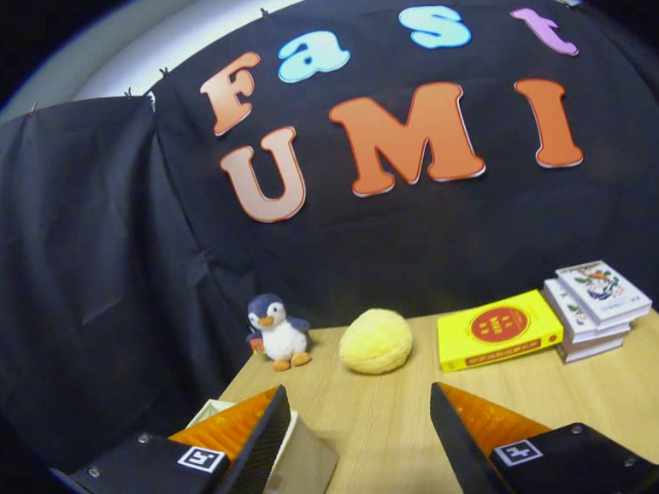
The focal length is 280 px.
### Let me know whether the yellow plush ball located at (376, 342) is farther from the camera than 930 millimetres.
No

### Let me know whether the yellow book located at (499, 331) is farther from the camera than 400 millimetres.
Yes

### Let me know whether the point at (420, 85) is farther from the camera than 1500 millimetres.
No

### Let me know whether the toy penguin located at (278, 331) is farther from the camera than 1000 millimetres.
No

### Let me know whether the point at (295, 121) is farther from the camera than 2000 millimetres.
No

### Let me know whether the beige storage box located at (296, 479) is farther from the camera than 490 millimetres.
No

